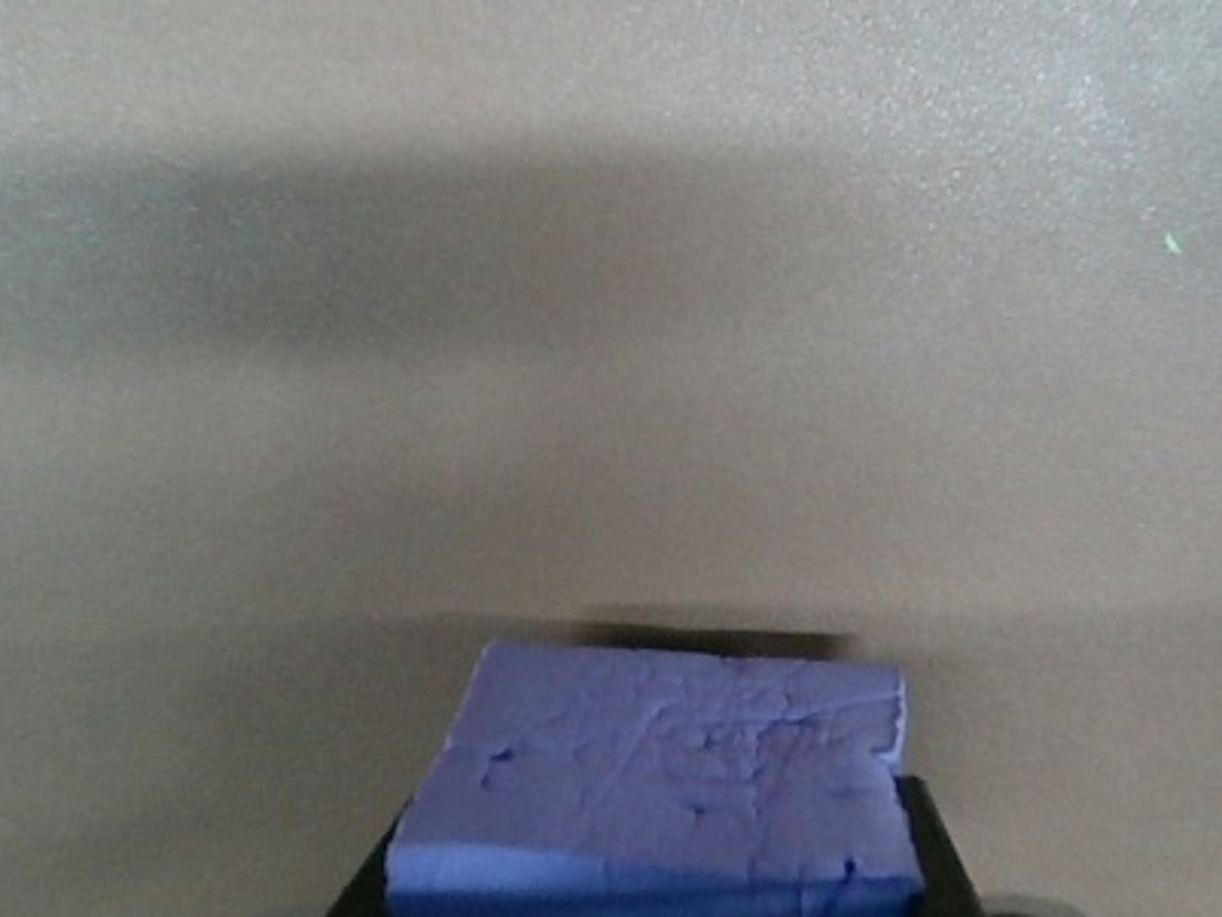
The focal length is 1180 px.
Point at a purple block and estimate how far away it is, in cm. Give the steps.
Position in the image: (653, 869)
Opposite edges: (388, 881), (918, 881)
Apparent span = 918 - 388 = 530 px
Real span: about 5.4 cm
Depth = focal length * real span / apparent span = 1180 * 5.4 / 530 = 12.0 cm
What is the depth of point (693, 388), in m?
0.181
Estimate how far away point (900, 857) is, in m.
0.123
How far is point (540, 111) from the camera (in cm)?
17.3
